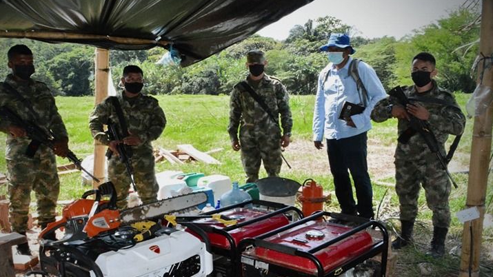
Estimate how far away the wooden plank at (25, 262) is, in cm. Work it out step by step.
Endpoints: (13, 263), (38, 263)
Actual span: about 28.7 cm
Span in pixels = 38 - 13 = 25 px
Focal length: about 430 px
Distance from the camera = focal length * actual span / span in pixels = 430 * 28.7 / 25 = 493.6 cm
